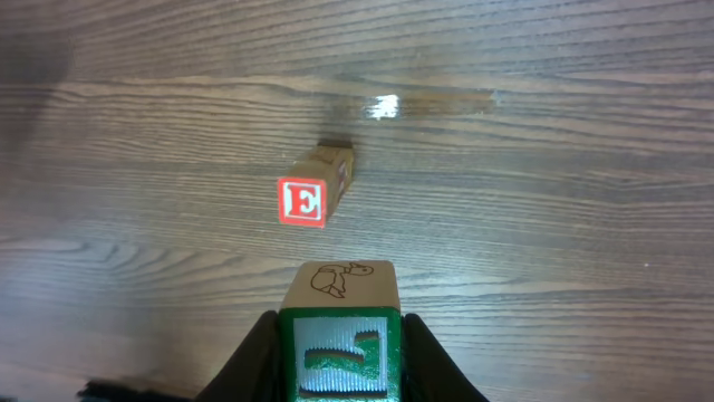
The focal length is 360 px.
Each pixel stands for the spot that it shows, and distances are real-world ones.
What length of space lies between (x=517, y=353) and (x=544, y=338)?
0.093 feet

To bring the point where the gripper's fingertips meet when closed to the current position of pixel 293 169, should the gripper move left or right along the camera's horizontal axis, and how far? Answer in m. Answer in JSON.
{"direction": "left", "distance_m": 0.037}

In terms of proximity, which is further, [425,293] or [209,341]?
[209,341]

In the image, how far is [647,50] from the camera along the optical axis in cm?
23.1

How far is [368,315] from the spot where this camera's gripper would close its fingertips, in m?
0.012

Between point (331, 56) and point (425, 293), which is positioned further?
point (425, 293)

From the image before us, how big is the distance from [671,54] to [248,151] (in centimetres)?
30.7

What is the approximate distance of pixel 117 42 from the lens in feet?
0.971

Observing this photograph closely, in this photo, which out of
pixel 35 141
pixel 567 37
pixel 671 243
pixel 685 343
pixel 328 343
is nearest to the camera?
pixel 328 343

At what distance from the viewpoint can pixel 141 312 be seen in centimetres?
39.9

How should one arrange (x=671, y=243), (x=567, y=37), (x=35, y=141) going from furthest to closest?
1. (x=35, y=141)
2. (x=671, y=243)
3. (x=567, y=37)

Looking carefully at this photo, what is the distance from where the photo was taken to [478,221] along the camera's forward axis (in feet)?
0.955

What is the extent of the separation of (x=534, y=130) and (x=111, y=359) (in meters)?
0.524

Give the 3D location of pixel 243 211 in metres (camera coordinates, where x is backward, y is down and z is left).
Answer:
(-0.328, 0.011, 0.100)

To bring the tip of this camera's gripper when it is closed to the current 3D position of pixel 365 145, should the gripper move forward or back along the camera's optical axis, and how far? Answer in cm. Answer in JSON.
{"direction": "forward", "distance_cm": 19.2}

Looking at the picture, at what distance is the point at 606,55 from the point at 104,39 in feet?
1.247

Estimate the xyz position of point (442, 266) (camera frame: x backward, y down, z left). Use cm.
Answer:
(-31.1, 5.7, -7.6)

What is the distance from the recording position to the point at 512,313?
0.314m

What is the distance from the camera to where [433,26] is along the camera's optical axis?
249 millimetres

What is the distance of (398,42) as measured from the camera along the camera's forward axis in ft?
0.842

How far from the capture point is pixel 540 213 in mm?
280

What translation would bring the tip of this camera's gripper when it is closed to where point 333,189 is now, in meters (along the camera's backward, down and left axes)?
(-0.136, -0.041, 0.013)

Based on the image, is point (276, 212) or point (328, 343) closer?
point (328, 343)

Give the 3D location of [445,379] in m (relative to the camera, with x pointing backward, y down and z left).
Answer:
(-0.062, 0.031, -0.016)

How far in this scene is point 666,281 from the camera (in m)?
0.279

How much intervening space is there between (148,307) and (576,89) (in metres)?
0.449

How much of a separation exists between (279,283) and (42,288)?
0.975 feet
